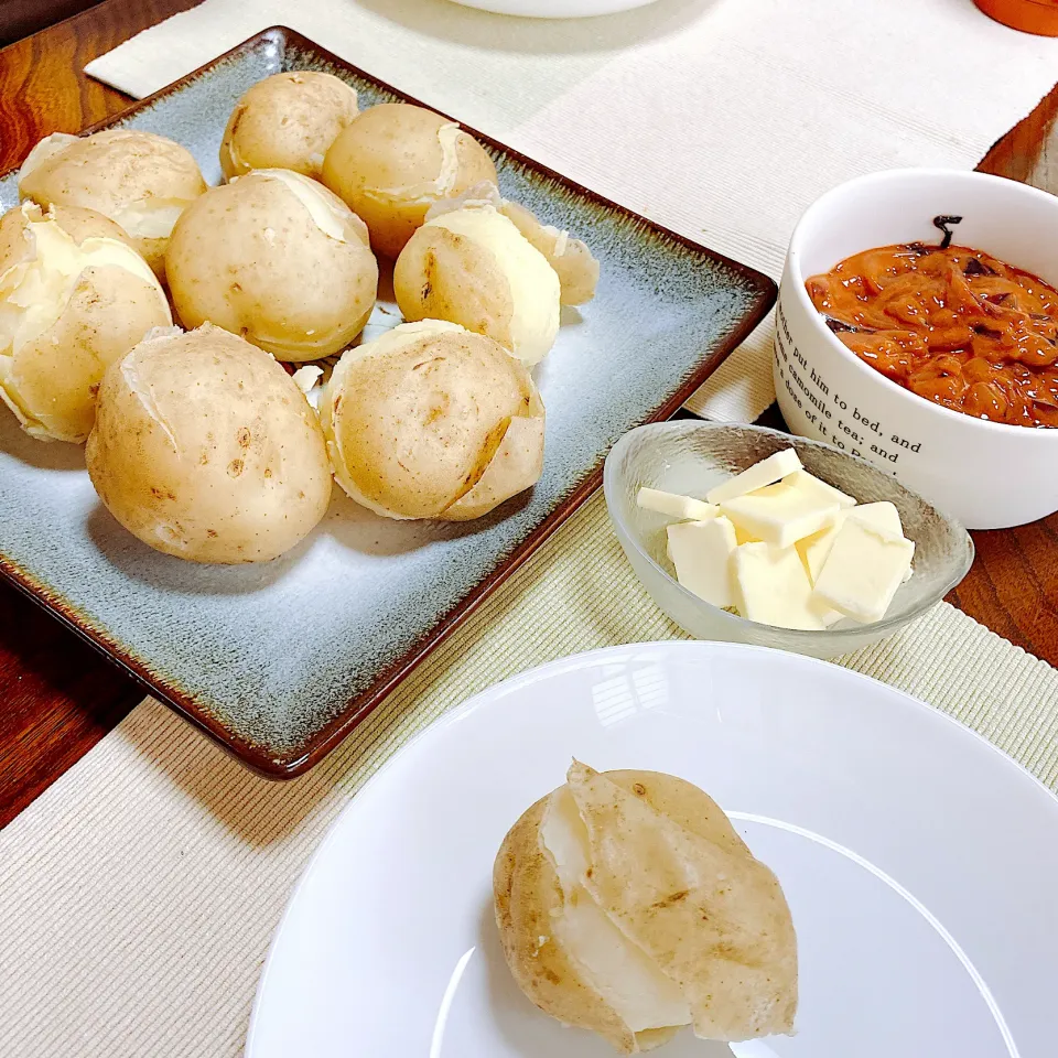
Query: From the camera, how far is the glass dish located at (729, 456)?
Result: ~0.500 meters
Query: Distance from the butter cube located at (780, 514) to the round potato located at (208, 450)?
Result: ~0.161 meters
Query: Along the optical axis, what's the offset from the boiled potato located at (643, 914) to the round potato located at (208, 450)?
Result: ~0.077 meters
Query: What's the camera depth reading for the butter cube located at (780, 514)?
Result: ~0.453 meters
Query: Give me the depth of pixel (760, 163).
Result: ~0.647 meters
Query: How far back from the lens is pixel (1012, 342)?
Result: ~0.491 meters
